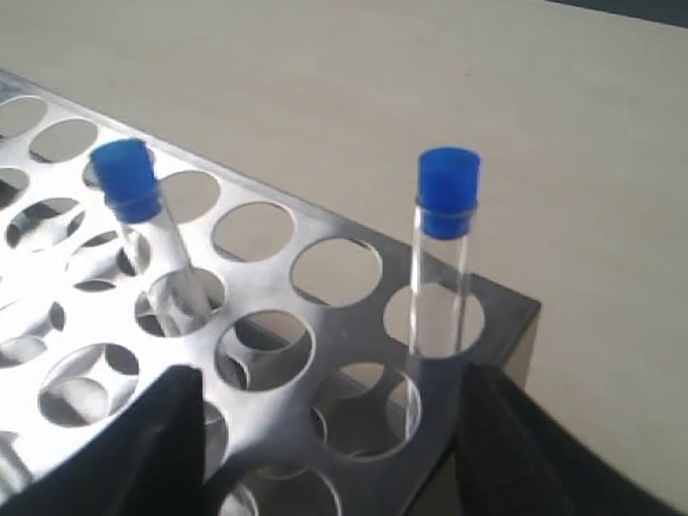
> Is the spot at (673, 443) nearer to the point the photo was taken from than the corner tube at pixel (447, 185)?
No.
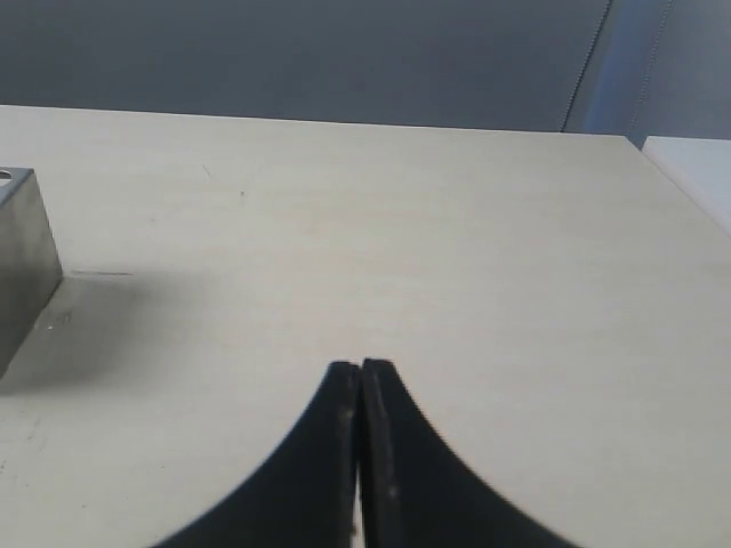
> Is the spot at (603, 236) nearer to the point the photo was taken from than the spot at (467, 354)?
No.
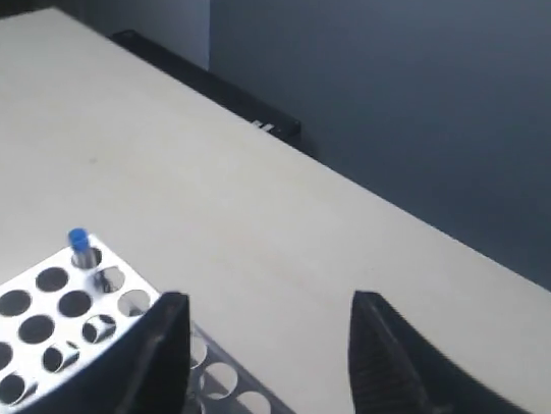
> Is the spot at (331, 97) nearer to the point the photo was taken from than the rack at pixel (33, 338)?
No.
